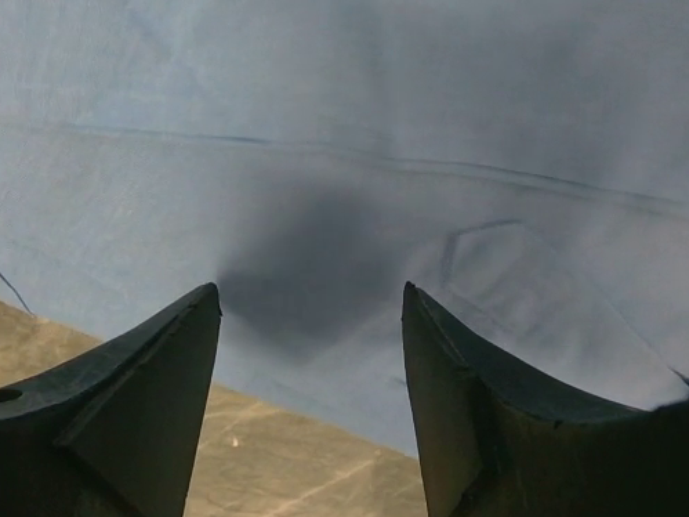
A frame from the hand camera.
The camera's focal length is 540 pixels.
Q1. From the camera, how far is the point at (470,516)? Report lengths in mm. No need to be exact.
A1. 81 mm.

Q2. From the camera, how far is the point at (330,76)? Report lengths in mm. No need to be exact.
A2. 131 mm.

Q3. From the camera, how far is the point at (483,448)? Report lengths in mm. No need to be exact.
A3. 72 mm.

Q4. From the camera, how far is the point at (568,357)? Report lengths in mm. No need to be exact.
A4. 189 mm.

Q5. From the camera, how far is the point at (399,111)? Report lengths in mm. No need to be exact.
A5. 137 mm.

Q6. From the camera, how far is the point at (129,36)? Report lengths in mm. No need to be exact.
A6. 124 mm.

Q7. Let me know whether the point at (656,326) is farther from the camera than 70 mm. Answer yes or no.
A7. Yes.

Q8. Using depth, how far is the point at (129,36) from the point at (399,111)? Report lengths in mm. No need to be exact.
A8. 68 mm.

